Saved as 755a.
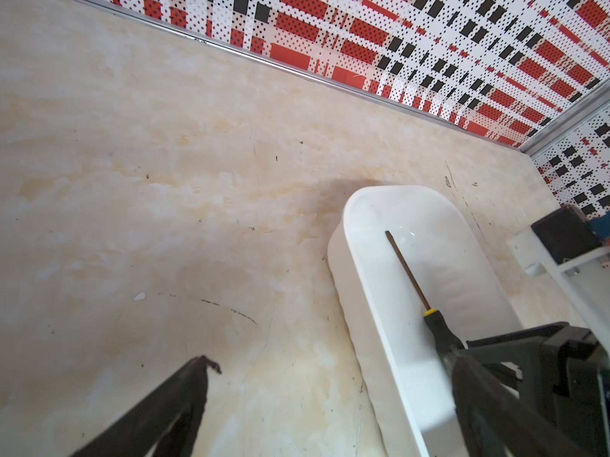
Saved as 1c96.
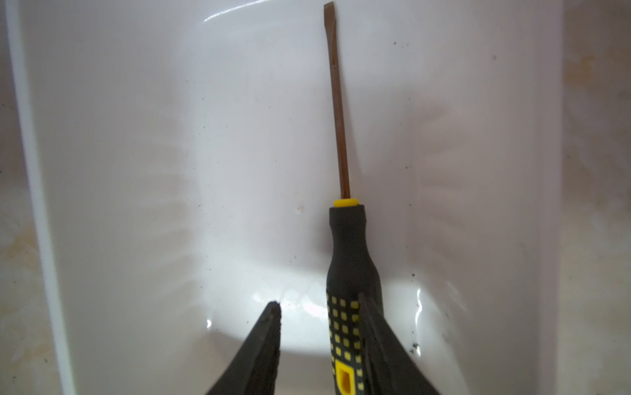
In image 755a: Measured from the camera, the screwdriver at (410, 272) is 29.0 cm away.
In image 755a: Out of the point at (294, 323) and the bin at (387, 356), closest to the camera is the bin at (387, 356).
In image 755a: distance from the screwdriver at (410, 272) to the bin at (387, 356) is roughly 14.3 cm
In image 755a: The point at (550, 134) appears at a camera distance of 60.8 cm.
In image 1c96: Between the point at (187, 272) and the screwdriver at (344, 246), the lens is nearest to the screwdriver at (344, 246).
